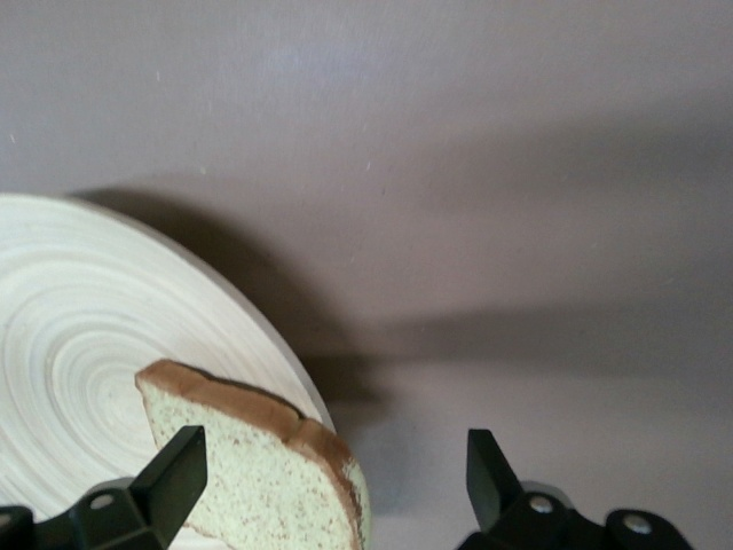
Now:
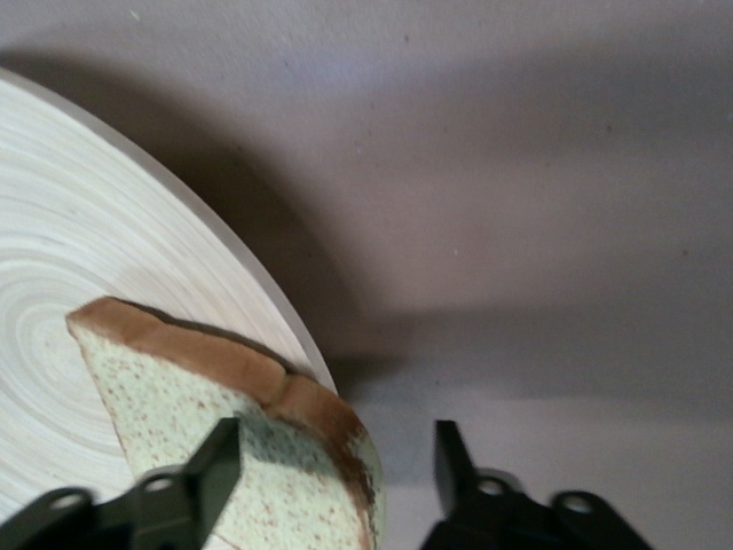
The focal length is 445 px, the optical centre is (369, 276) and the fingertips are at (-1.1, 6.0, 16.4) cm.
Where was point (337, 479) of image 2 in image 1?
[334, 495]
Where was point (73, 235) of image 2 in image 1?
[146, 315]
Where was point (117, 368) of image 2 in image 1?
[171, 414]
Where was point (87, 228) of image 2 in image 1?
[157, 311]
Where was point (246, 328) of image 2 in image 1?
[270, 384]
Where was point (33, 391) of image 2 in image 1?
[93, 433]
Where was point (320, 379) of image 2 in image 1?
[324, 423]
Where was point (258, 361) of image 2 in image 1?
[279, 409]
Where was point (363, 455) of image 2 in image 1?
[353, 478]
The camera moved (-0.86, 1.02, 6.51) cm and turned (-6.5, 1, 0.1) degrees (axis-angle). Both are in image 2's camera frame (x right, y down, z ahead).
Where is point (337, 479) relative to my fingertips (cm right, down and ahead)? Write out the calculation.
Match in image 1: (334, 495)
Lens distortion: small
With the camera's turn undone = (334, 495) rotated by (6.5, -1, -0.1) degrees = (328, 436)
Parallax in y = 436 - 479 = -43 px
Pixels from centre = 436 - 276 = 160 px
Depth = (focal length * move down - pixels from centre * move ahead) / parallax = (445 * 1.02 - 160 * 6.51) / (-43) = (453.9 - 1041.6) / (-43) = -587.7 / (-43) = 13.7 cm
Right of the camera = (x - centre x) * depth / focal length = (337 - 369) * 13.7 / 445 = -1.0 cm
Down from the camera = (y - centre y) * depth / focal length = (479 - 276) * 13.7 / 445 = 6.2 cm
From the fingertips = (right, down, depth) - fingertips = (-1.0, 6.2, 13.7) - (-1.1, 6.0, 16.4) = (0.1, 0.2, -2.7) cm
Between the fingers? maybe
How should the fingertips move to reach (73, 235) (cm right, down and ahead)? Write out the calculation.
Match in image 1: (146, 315)
Lens distortion: small
With the camera's turn undone = (146, 315) rotated by (6.5, -1, -0.1) degrees = (137, 265)
Parallax in x = 137 - 73 = 64 px
Pixels from centre = 137 - 369 = -232 px
Depth = (focal length * move right - pixels from centre * move ahead) / parallax = (445 * (-0.86) - (-232) * 6.51) / 64 = (-382.7 - (-1510.32)) / 64 = 1127.62 / 64 = 17.6 cm
Right of the camera = (x - centre x) * depth / focal length = (73 - 369) * 17.6 / 445 = -11.7 cm
Down from the camera = (y - centre y) * depth / focal length = (235 - 276) * 17.6 / 445 = -1.6 cm
From the fingertips = (right, down, depth) - fingertips = (-11.7, -1.6, 17.6) - (-1.1, 6.0, 16.4) = (-10.6, -7.6, 1.2) cm
Between the fingers? no
